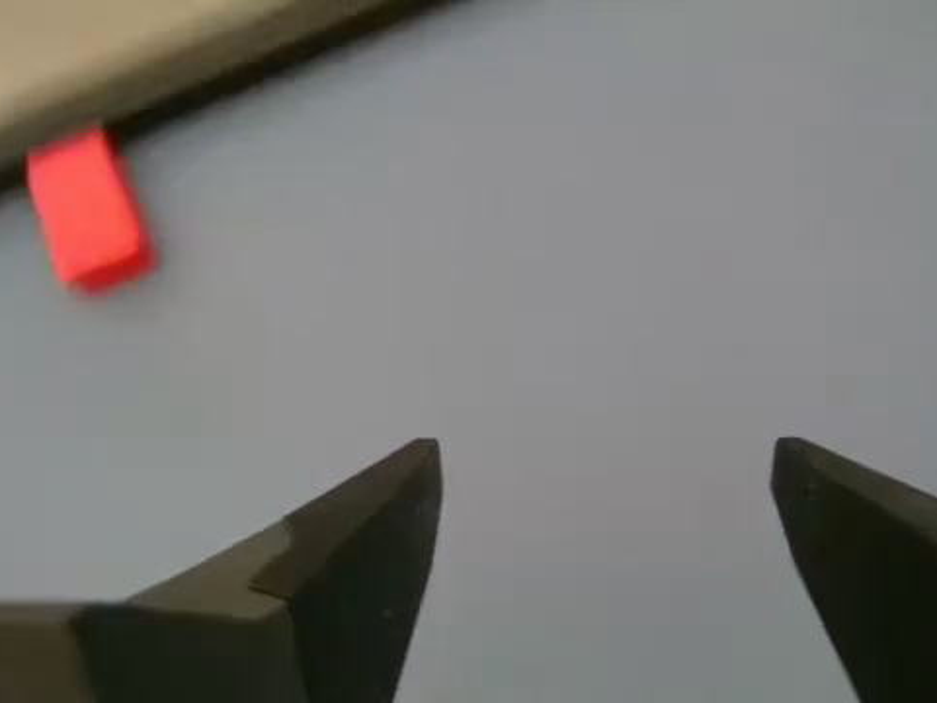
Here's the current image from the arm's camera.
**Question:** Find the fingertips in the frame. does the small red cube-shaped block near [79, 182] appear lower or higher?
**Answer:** The small red cube-shaped block near [79, 182] is higher in the frame.

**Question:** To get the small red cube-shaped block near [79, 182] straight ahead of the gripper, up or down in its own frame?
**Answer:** To aim directly at the small red cube-shaped block near [79, 182], the end effector must shift, in its own frame, up.

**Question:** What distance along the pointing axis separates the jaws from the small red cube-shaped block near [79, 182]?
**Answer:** About 14.8 cm, forward only.

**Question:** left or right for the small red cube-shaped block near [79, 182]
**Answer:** It's left for the small red cube-shaped block near [79, 182].

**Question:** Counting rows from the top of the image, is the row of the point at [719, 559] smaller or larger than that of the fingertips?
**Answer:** The row number is larger for the point at [719, 559].

